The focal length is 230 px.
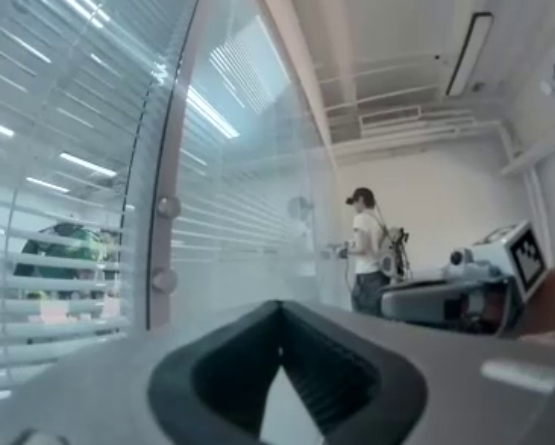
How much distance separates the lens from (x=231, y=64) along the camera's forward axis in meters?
0.52

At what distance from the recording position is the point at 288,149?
101.2 centimetres

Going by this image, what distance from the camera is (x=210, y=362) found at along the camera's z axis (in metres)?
0.07

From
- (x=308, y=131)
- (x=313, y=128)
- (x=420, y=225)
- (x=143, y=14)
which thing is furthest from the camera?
(x=420, y=225)

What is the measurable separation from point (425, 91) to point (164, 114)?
3529 millimetres

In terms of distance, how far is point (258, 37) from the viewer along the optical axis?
76.6cm

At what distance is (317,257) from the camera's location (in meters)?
1.32

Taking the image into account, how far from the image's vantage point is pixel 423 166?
299.2cm

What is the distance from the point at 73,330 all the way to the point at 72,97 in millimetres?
254

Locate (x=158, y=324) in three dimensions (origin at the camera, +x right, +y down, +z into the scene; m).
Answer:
(-0.151, 0.135, 0.267)

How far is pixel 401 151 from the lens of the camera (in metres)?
3.14

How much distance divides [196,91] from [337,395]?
471 millimetres

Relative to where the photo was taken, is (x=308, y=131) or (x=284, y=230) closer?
(x=284, y=230)

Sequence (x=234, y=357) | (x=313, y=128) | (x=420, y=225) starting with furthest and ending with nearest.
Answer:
(x=420, y=225)
(x=313, y=128)
(x=234, y=357)

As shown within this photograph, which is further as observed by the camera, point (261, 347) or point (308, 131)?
point (308, 131)

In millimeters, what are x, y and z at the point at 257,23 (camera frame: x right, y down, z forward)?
(-81, -853, 765)

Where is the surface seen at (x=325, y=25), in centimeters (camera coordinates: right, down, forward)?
(52.8, -202.1, 183.6)

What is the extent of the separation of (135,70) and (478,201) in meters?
3.84

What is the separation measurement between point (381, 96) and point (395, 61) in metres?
0.57

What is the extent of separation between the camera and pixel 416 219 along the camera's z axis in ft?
9.66

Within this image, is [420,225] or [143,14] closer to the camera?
[143,14]

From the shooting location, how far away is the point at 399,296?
7.60 inches

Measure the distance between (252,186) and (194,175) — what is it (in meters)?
0.24
